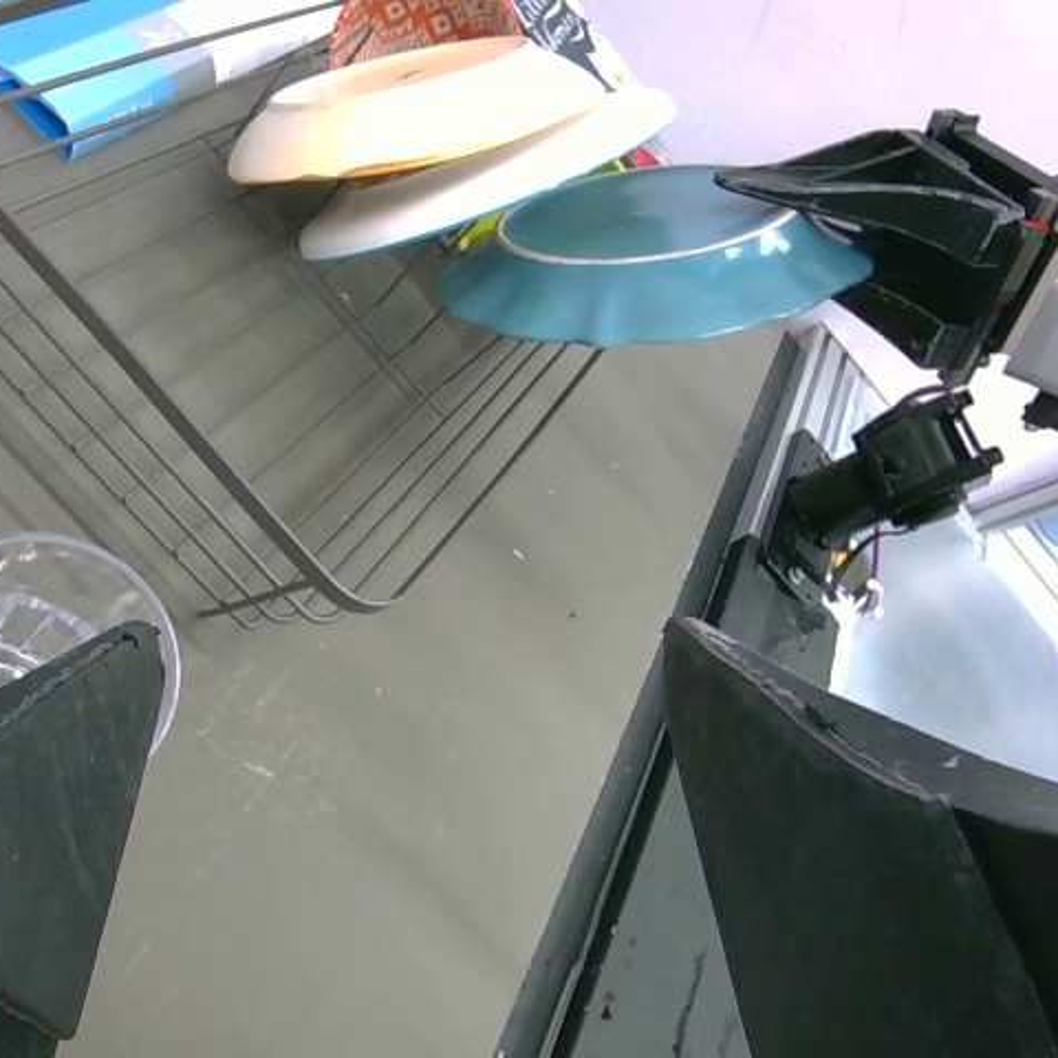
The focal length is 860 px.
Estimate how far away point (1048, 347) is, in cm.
28.9
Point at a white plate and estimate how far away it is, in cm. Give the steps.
Position in the image: (382, 214)
Opposite edges: (299, 240), (675, 113)
Span in the image = sqrt((675 - 299)^2 + (240 - 113)^2) = 397 px
True span ≈ 19.3 cm
Depth = focal length * true span / span in the image = 860 * 19.3 / 397 = 41.8 cm
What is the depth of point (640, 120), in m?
0.389
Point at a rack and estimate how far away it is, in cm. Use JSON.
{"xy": [281, 424], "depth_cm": 45.3}
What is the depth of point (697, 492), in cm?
66.7
